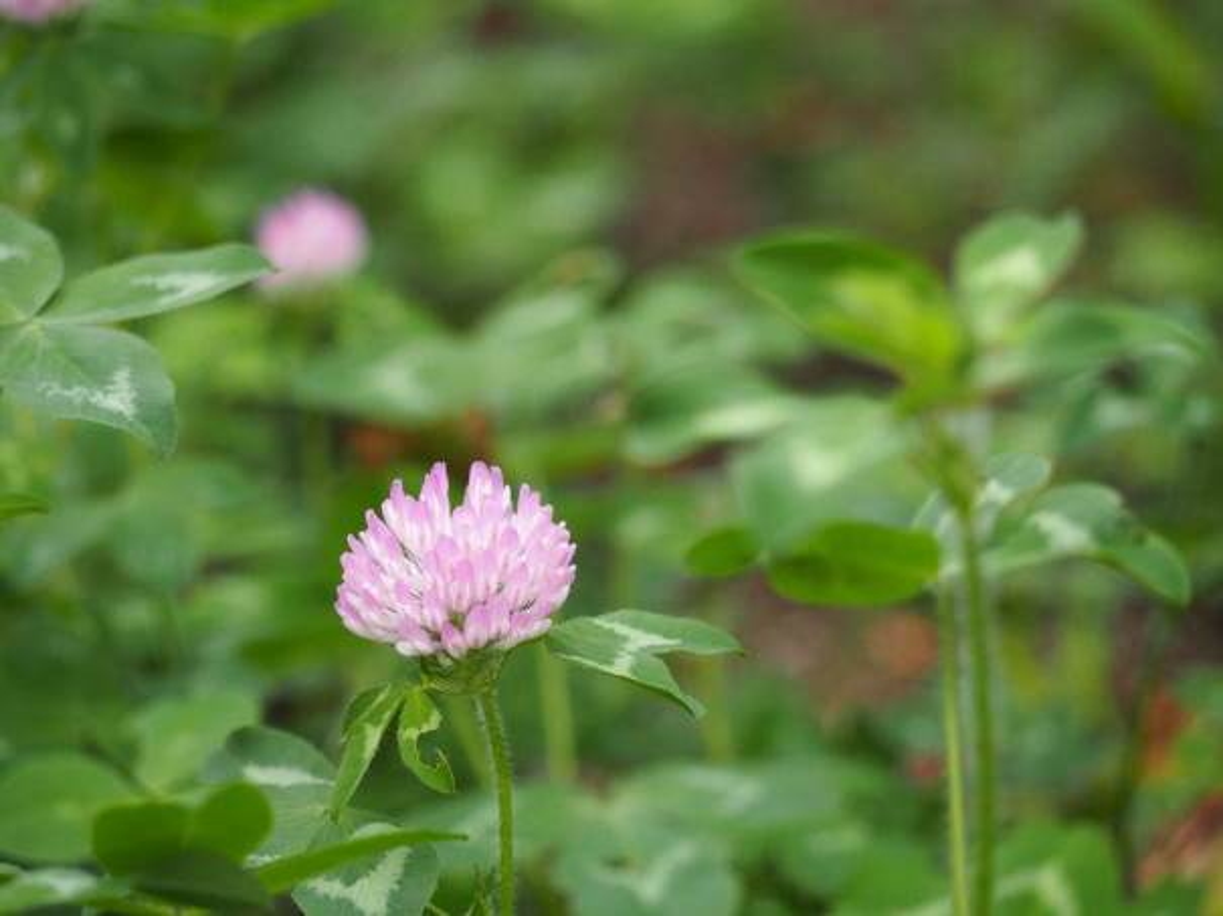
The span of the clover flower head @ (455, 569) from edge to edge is 2.6 cm.
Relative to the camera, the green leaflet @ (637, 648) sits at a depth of 23.3 cm.
